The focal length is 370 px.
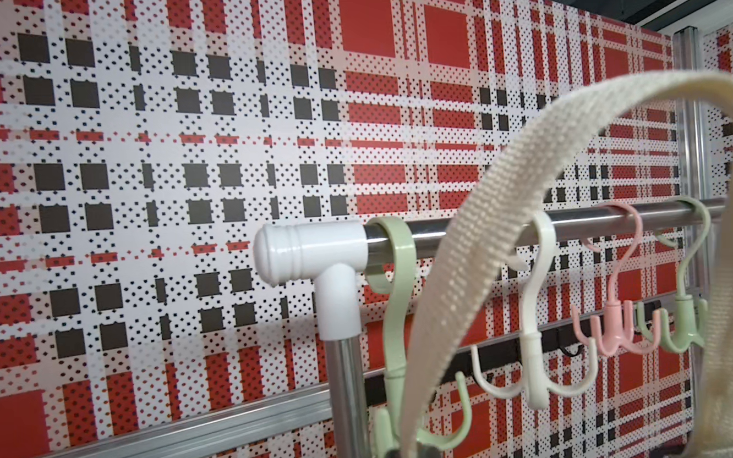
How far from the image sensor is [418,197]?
0.477m

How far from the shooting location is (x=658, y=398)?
25.39 inches

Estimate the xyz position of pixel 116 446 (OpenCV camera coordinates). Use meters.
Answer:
(-0.211, 0.176, 0.333)

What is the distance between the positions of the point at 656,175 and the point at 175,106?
2.573ft

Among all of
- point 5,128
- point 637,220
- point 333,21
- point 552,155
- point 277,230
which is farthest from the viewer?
point 333,21

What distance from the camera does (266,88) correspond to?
1.384 ft

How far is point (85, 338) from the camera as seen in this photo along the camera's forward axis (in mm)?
354

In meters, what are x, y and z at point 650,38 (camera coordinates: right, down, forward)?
(0.543, -0.339, 0.672)

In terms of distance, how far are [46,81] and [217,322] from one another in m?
0.240

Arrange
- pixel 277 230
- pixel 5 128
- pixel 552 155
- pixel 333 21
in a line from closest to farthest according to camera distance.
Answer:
pixel 552 155
pixel 277 230
pixel 5 128
pixel 333 21

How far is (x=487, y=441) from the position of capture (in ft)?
1.685

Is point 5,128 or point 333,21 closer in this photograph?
point 5,128

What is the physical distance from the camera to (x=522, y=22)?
1.814ft

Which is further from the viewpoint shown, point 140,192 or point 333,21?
point 333,21

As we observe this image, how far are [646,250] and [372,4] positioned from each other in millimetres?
618

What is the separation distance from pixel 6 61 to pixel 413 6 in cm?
40.5

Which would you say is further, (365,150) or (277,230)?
(365,150)

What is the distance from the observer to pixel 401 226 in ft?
0.657

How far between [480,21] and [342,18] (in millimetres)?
203

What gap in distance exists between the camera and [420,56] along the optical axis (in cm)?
48.8

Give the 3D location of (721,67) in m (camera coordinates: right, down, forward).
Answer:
(0.673, -0.288, 0.650)

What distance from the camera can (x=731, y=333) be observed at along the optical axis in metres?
0.126

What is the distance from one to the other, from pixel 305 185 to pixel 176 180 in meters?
0.122
